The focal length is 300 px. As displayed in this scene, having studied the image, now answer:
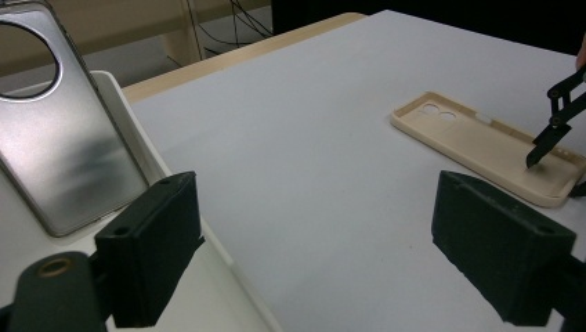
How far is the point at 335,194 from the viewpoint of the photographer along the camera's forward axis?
0.880 feet

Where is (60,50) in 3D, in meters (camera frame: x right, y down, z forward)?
(-0.172, -0.086, 0.220)

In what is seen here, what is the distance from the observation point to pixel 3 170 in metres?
0.210

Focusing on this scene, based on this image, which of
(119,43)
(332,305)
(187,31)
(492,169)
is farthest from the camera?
(187,31)

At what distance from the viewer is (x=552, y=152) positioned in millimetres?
293

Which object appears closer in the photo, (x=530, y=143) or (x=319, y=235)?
(x=319, y=235)

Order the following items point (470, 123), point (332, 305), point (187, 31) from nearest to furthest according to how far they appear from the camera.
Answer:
point (332, 305)
point (470, 123)
point (187, 31)

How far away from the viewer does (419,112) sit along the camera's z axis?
0.358 meters

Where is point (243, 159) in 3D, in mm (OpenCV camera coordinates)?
(-49, -7, 305)

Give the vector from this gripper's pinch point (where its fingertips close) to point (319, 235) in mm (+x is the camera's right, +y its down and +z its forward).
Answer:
(12, 47, 123)

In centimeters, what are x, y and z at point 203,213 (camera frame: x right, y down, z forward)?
(-7.5, 4.0, 25.5)

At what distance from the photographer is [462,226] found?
0.086m

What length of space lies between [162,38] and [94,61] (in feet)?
1.813

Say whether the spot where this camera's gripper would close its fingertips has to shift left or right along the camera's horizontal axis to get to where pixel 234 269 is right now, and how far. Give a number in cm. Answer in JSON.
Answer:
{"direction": "left", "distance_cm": 3.2}

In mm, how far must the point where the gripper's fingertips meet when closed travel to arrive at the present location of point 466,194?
49

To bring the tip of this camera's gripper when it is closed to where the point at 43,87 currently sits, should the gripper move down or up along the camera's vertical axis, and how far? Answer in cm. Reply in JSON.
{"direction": "up", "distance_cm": 6.6}

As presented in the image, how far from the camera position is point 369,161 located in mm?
299

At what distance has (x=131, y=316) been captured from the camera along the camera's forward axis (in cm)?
6.6

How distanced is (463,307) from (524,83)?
34.2cm

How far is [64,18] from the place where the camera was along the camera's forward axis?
1.263m

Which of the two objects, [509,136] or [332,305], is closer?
[332,305]

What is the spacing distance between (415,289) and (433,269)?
0.075ft

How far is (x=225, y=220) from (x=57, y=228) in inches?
5.02

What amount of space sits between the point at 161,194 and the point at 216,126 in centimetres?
27.7

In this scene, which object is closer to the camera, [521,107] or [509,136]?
[509,136]

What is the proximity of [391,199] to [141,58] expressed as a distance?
230.7 centimetres

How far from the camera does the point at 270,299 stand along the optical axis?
0.658ft
